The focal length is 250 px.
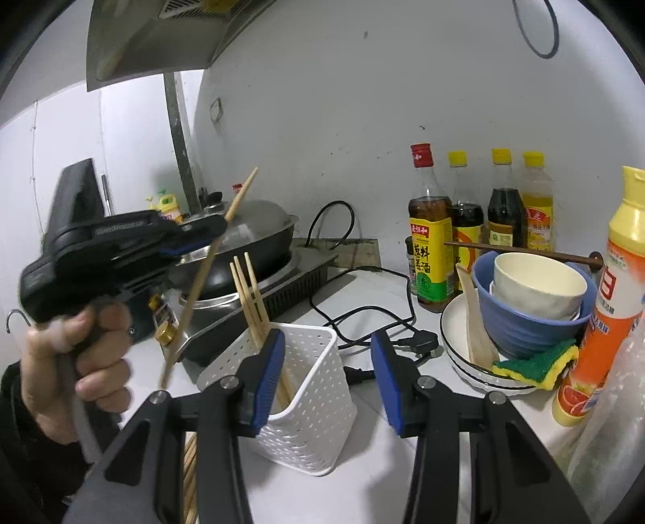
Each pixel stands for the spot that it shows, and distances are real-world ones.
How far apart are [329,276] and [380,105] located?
0.412 m

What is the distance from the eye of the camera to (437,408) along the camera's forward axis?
64mm

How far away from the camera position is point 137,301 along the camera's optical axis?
0.491 m

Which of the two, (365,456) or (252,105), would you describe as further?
(252,105)

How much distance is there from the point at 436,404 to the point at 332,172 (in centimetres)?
56.6

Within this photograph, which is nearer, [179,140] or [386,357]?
[386,357]

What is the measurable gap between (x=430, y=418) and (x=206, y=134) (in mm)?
1196

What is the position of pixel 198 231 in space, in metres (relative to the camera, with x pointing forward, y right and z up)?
(0.181, -0.104, 0.031)

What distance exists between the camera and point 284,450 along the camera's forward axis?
0.537ft

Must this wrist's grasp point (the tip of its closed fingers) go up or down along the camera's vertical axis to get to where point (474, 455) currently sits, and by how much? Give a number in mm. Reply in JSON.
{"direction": "down", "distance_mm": 26}

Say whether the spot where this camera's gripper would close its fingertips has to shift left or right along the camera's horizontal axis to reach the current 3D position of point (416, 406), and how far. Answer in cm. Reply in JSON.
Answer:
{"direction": "right", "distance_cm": 3.0}

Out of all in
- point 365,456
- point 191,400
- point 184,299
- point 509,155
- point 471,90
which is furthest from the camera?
point 184,299

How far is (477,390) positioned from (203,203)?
1221 mm

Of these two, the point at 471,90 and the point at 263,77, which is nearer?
the point at 471,90

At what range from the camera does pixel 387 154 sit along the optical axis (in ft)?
1.476

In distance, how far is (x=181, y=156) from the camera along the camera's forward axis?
939 mm

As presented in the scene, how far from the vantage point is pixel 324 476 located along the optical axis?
0.574 ft

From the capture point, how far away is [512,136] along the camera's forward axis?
271mm

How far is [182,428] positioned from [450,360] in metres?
0.305

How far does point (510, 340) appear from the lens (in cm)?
18.4

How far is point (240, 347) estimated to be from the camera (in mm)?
224

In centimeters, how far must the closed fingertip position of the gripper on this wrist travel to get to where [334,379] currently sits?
8.3

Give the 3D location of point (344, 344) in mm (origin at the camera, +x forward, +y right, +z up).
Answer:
(352, 26, -111)

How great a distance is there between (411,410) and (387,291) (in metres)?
0.427

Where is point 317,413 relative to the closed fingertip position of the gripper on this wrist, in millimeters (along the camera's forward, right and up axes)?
(34, -8, -72)

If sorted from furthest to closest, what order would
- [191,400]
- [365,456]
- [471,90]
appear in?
[471,90]
[365,456]
[191,400]

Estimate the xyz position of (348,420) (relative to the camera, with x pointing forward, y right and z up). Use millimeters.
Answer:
(215, 22, -151)
